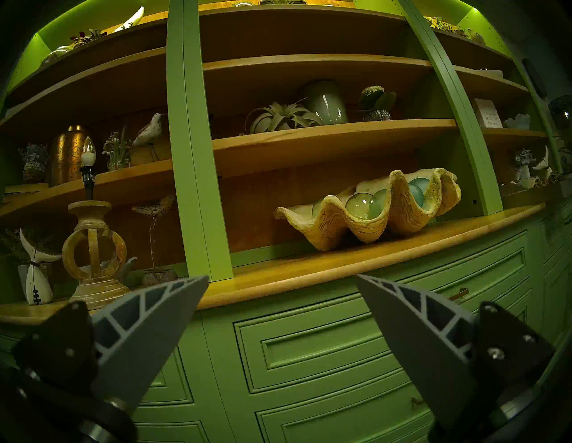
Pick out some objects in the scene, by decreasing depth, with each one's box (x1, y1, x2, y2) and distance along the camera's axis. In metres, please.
- green ceramic vase: [303, 80, 348, 125]; 0.696 m
- potted cactus: [358, 86, 396, 121]; 0.685 m
- bird figurine: [132, 113, 162, 161]; 0.654 m
- glass ball: [374, 189, 387, 213]; 0.633 m
- glass ball: [345, 193, 381, 220]; 0.627 m
- air plant: [245, 102, 323, 134]; 0.625 m
- air plant: [103, 126, 131, 171]; 0.618 m
- bird figurine: [132, 195, 176, 269]; 0.615 m
- glass ball: [409, 177, 430, 194]; 0.595 m
- glass ball: [409, 184, 424, 207]; 0.538 m
- giant clam shell bowl: [274, 168, 461, 251]; 0.495 m
- wooden lamp base: [62, 200, 130, 310]; 0.376 m

